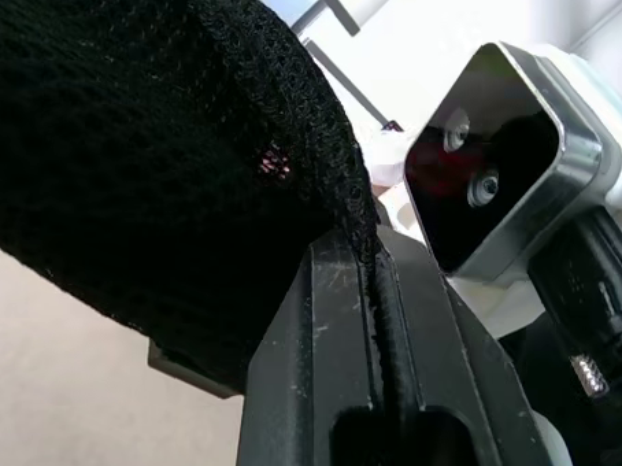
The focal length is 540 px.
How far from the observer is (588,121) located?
11.4 cm

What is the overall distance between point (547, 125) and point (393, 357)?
0.245 ft

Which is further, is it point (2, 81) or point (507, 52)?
point (507, 52)

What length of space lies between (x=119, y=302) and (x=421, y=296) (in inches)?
1.86

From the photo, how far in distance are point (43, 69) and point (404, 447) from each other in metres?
0.066

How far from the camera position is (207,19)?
9.8 centimetres

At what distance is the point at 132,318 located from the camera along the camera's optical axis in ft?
0.295

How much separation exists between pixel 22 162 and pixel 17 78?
0.011 meters

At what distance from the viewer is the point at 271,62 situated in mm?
100

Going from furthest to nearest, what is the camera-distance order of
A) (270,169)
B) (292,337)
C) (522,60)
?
(522,60), (270,169), (292,337)

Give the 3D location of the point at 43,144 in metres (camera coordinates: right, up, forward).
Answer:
(-0.035, 0.012, 0.071)

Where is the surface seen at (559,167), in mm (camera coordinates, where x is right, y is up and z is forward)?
(50, 13, 108)

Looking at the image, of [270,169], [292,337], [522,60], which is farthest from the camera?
[522,60]

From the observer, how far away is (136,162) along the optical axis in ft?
0.256

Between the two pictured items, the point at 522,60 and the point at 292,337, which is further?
the point at 522,60

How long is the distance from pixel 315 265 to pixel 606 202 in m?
0.072

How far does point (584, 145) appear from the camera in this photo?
0.356 feet

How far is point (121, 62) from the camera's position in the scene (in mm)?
91

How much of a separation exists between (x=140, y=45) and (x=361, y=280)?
0.059 m

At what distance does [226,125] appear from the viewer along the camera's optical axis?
0.311ft

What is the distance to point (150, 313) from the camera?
89 mm

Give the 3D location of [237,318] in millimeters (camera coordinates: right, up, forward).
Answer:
(-13, -15, 94)

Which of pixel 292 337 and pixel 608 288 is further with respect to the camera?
pixel 608 288
